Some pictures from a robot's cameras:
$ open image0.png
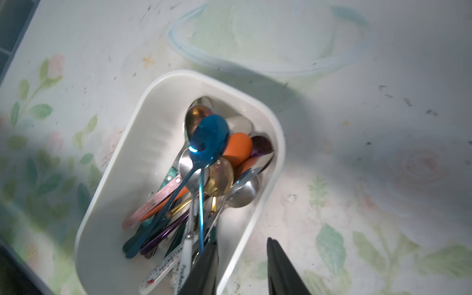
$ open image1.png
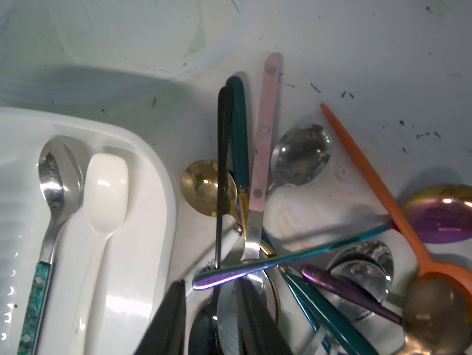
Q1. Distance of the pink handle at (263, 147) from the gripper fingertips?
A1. 113 mm.

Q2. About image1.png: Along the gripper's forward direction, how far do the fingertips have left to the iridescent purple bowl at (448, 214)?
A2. 61 mm.

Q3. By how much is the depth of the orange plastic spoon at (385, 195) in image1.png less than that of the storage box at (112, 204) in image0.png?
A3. 28 mm.

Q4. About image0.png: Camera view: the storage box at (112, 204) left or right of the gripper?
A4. Left.

